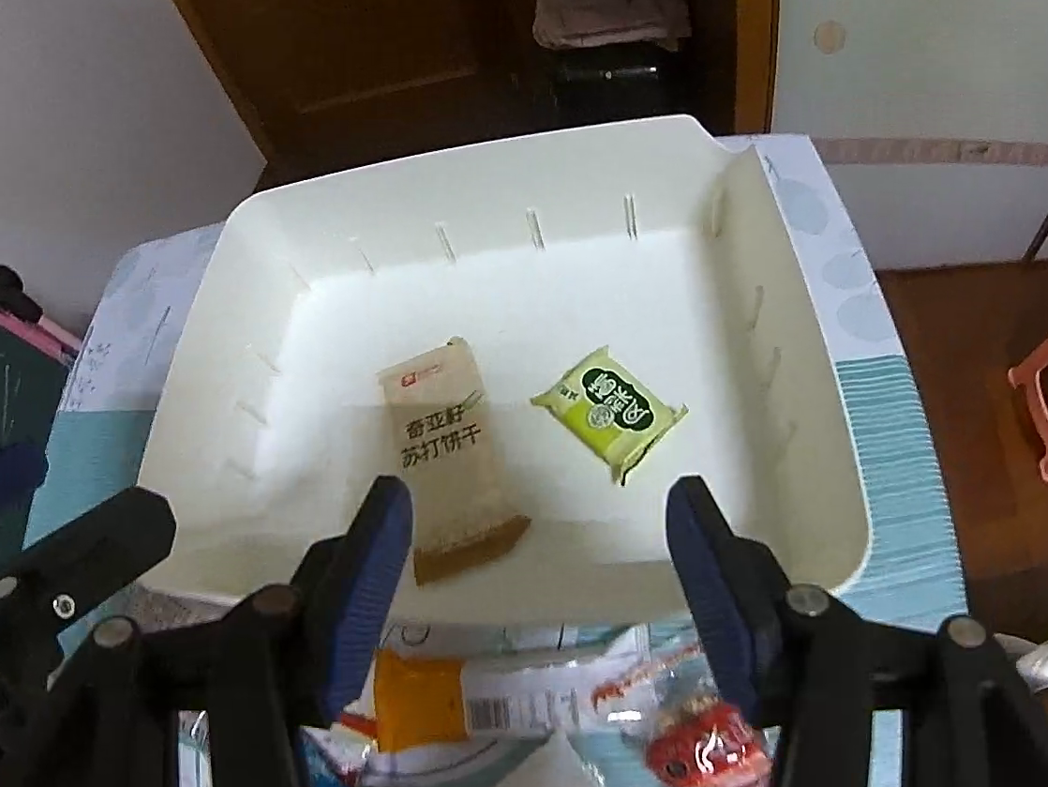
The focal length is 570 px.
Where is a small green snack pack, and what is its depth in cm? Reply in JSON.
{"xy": [612, 413], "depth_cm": 28.4}
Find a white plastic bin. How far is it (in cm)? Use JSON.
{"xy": [809, 294], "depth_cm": 21.3}
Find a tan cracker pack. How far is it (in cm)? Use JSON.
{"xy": [448, 444], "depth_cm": 29.3}
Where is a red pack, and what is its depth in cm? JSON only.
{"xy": [701, 749], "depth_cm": 17.6}
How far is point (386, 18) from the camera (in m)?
1.258
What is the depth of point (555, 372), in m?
0.324
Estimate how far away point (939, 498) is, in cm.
23.7
